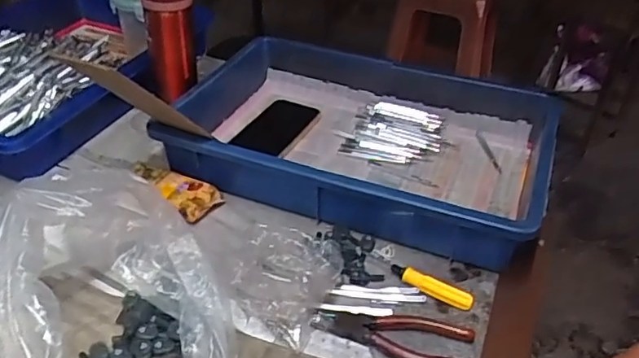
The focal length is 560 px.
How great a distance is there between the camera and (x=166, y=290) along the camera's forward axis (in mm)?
508

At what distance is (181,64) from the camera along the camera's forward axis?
0.721 metres

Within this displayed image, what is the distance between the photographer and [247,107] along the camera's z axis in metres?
0.758

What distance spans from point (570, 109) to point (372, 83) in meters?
1.052

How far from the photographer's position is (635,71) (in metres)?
1.675

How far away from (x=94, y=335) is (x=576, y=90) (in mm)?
1683

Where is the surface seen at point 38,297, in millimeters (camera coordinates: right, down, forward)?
(-208, 88, 417)

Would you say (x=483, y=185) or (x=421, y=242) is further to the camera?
(x=483, y=185)

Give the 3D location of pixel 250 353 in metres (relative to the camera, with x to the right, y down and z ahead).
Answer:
(-0.059, 0.149, 0.480)

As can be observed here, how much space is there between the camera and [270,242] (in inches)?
21.10

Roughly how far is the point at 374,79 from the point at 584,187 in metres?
1.016

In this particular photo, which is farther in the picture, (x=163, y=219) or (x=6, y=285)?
(x=163, y=219)

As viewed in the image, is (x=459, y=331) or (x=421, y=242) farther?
(x=421, y=242)

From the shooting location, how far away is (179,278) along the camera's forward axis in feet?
1.644

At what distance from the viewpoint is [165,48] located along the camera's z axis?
70.6 cm

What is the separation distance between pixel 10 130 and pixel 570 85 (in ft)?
5.242

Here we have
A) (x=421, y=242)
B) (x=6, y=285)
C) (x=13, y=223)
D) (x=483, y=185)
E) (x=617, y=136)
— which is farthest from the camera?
(x=617, y=136)

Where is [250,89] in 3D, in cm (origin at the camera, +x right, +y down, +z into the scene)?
(-10.2, -13.2, 83.4)

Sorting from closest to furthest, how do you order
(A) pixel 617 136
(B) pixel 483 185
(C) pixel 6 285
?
(C) pixel 6 285 < (B) pixel 483 185 < (A) pixel 617 136

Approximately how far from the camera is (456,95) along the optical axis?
717mm

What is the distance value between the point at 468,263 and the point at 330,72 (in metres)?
0.356

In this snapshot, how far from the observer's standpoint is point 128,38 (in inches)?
35.06

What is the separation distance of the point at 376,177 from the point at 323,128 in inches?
4.45
